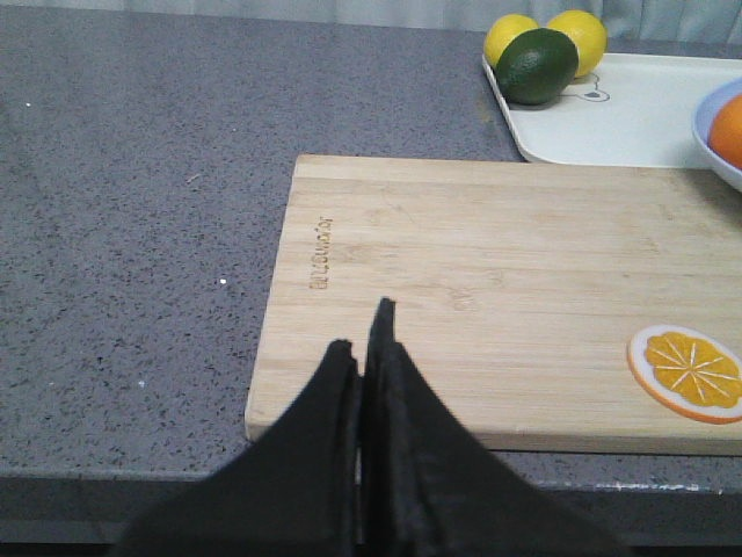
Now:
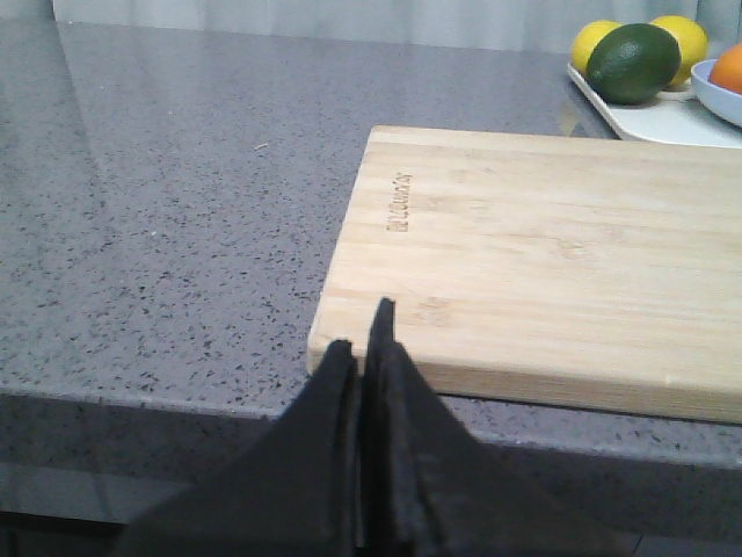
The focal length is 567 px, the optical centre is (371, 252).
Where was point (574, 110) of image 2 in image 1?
[485, 113]
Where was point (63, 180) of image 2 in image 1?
[8, 234]
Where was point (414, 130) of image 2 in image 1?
[335, 160]
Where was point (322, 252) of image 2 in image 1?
[256, 305]
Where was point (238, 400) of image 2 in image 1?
[192, 467]
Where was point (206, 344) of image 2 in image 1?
[161, 413]
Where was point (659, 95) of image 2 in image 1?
[563, 92]
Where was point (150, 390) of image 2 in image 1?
[119, 464]
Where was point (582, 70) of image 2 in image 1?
[494, 69]
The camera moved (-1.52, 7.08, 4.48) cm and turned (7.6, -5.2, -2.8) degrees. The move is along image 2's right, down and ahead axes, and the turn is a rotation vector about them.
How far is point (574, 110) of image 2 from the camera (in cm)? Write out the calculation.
Match in image 1: (485, 113)
Lens distortion: small
Without the rotation = (485, 113) rotated by (-7.6, 5.2, 2.8) degrees = (541, 195)
Shift in y = 195 - 110 = 85 px
Pixels from centre = 195 - 252 = -57 px
Depth = (focal length × move down - pixels from centre × move ahead) / shift = (567 × 7.08 - (-57) × 4.48) / 85 = (4014.36 - (-255.36)) / 85 = 4269.72 / 85 = 50.2 cm
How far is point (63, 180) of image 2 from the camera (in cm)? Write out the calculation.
Match in image 1: (8, 234)
Lens distortion: small
Without the rotation = (8, 234) rotated by (-7.6, 5.2, 2.8) degrees = (75, 293)
Shift in y = 293 - 180 = 113 px
Pixels from centre = 293 - 252 = 41 px
Depth = (focal length × move down - pixels from centre × move ahead) / shift = (567 × 7.08 - 41 × 4.48) / 113 = (4014.36 - 183.68) / 113 = 3830.68 / 113 = 33.9 cm
